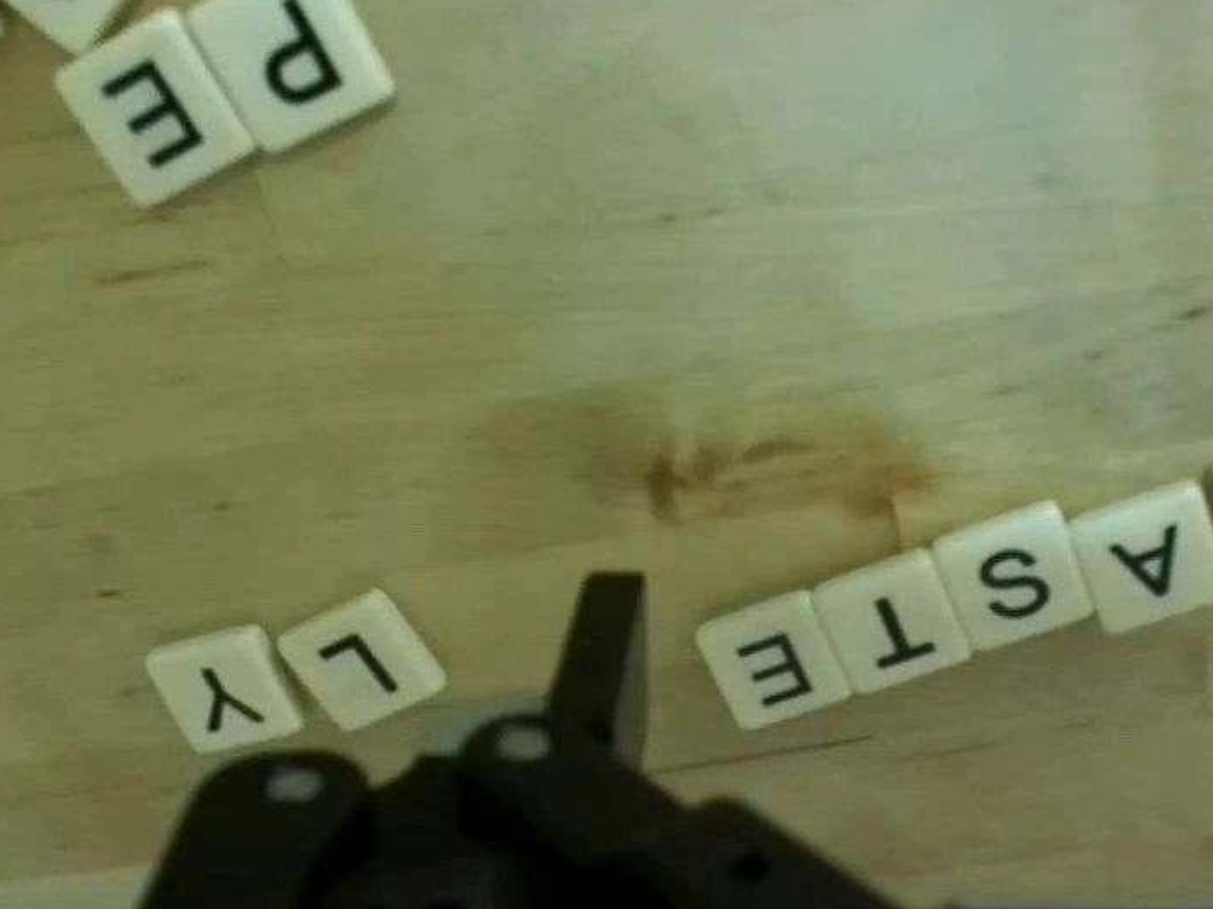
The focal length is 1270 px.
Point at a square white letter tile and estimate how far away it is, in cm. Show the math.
Location: (1003, 557)
Opposite edges: (951, 598), (1074, 557)
Apparent span = √((1074 - 951)² + (598 - 557)²) = 130 px
Real span ≈ 1.8 cm
Distance = focal length × real span / apparent span = 1270 × 1.8 / 130 = 17.6 cm
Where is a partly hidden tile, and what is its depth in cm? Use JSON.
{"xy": [1151, 552], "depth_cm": 18.0}
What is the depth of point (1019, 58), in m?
0.155
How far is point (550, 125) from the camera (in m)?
0.161
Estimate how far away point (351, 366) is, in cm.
17.7
